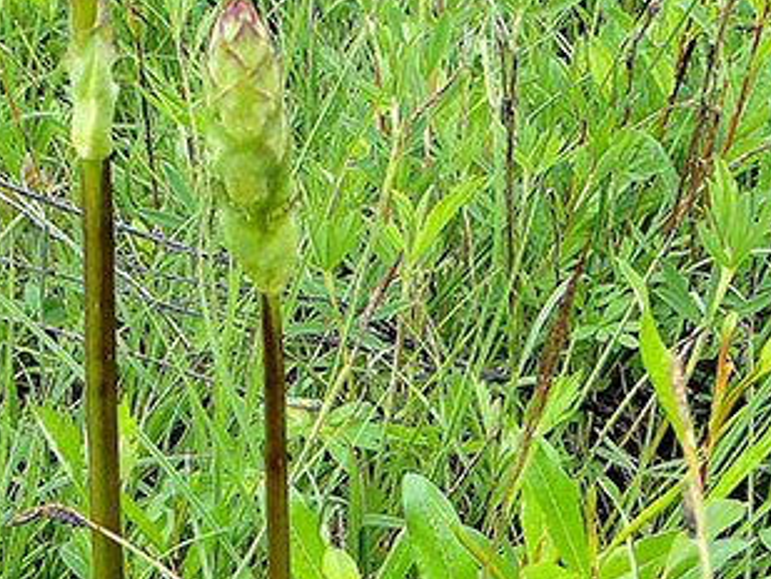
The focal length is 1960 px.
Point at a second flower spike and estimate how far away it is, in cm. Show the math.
Location: (250, 148)
Edges: (233, 3), (268, 295)
Span in pixels = √((268 - 233)² + (295 - 3)²) = 294 px
Physical span ≈ 7.6 cm
Depth = focal length × physical span / span in pixels = 1960 × 7.6 / 294 = 50.7 cm
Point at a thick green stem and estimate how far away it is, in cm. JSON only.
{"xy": [108, 537], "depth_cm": 57.5}
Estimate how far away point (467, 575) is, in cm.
81.8
